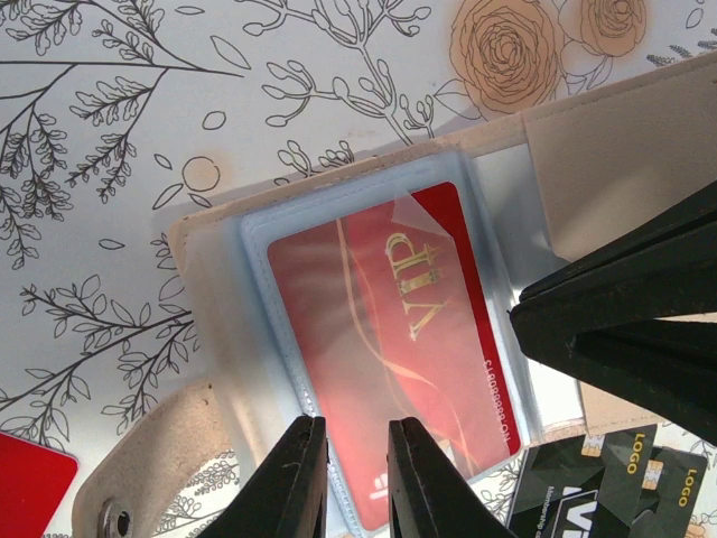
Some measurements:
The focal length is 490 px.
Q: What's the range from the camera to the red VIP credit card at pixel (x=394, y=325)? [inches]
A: 5.1 inches.
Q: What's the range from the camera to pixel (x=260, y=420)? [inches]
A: 4.9 inches.
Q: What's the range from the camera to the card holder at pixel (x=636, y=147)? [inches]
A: 4.9 inches.
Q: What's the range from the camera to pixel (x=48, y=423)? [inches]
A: 4.6 inches.
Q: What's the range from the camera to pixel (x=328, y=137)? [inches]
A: 5.1 inches.
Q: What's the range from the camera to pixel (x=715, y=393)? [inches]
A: 4.0 inches.
